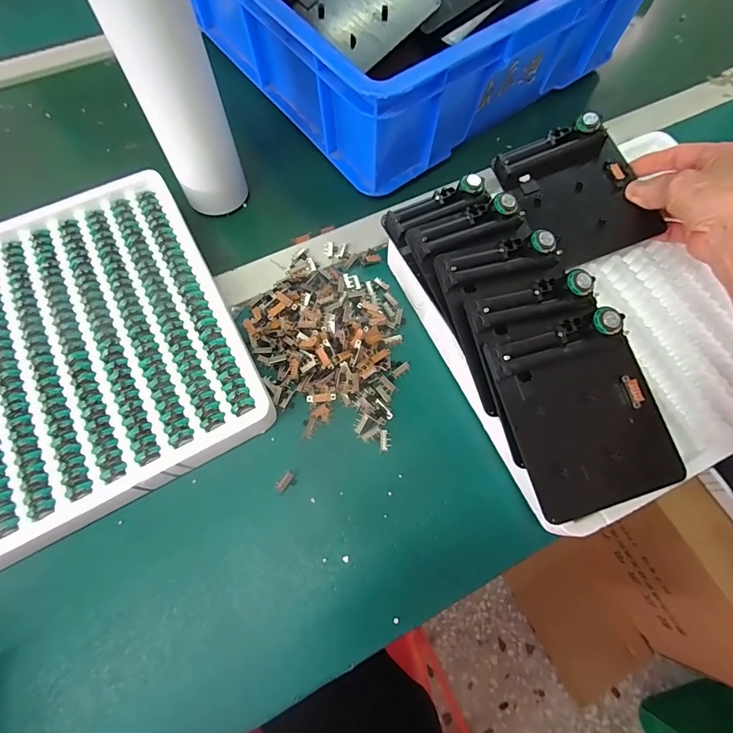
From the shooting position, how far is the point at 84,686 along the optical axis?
25.1 centimetres

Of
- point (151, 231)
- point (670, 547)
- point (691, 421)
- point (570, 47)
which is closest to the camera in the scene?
point (691, 421)

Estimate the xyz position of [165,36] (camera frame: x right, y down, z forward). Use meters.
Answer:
(-0.144, -0.237, 0.272)

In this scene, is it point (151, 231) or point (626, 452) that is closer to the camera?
point (626, 452)

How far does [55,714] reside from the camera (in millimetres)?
247

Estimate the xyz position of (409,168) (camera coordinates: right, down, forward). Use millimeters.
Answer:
(47, -217, 414)

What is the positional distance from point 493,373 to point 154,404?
0.843 ft

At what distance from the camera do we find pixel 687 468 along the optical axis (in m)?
0.269

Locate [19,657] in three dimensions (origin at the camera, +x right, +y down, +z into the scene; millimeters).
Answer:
(-234, 197, 256)

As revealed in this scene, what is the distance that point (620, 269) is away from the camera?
1.144 ft

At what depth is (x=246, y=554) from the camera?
0.915ft

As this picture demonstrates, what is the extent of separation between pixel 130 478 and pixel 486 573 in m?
0.263

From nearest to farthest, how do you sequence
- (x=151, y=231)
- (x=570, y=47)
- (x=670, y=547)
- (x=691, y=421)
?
(x=691, y=421), (x=151, y=231), (x=570, y=47), (x=670, y=547)

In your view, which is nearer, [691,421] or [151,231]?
[691,421]

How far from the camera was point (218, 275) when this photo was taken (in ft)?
1.203

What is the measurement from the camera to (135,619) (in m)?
0.266

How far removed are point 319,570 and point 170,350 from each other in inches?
8.12

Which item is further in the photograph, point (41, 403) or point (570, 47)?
point (570, 47)

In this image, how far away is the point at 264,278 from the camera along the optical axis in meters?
0.367

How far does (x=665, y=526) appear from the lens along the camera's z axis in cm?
64.7

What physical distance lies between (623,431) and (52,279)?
1.573 feet

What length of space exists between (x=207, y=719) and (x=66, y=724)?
92 mm

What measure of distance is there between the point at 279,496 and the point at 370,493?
70 mm
